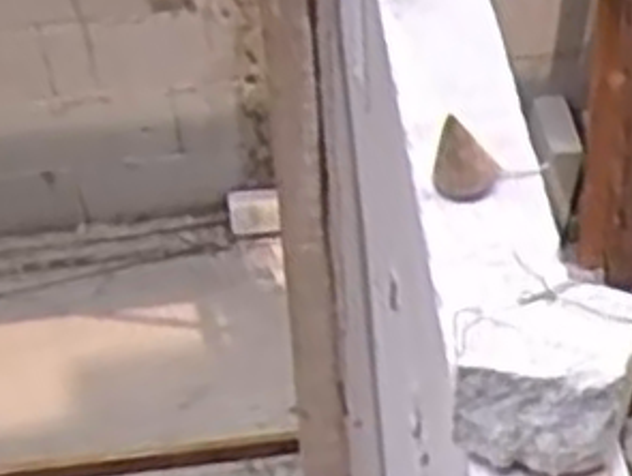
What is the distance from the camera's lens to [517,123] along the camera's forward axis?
82.7 centimetres

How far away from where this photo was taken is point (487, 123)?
2.737ft

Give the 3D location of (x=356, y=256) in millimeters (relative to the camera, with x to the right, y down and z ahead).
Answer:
(52, 23, 1775)

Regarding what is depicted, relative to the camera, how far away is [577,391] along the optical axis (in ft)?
2.06

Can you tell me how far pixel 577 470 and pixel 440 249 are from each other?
0.16 meters

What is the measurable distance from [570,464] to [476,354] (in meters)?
0.07

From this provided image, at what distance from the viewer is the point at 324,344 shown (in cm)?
129.5

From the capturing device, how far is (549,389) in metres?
0.63

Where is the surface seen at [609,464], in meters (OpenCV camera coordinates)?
(0.136, 0.105, 0.643)

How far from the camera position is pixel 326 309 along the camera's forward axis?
1289 millimetres

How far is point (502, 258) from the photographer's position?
2.422 feet

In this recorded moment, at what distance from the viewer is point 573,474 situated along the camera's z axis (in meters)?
0.64

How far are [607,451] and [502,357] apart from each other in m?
0.07

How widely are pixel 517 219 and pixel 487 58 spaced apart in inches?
5.48

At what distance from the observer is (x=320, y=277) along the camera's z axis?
128.8 cm

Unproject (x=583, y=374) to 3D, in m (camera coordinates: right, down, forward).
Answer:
(0.121, 0.061, 0.628)
